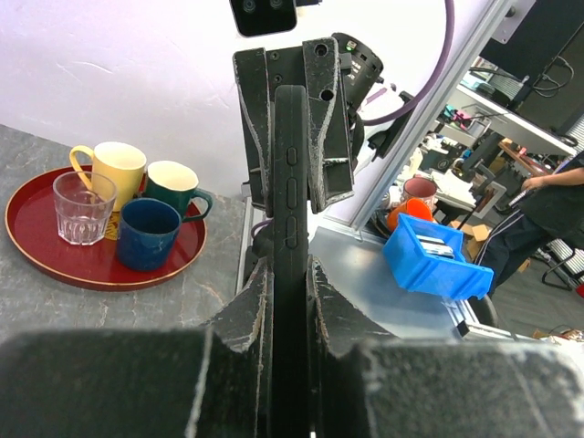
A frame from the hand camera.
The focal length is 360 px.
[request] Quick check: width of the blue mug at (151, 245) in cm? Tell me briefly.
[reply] About 8.3 cm.
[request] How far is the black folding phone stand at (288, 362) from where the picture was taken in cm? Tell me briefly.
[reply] 11.2 cm or so.
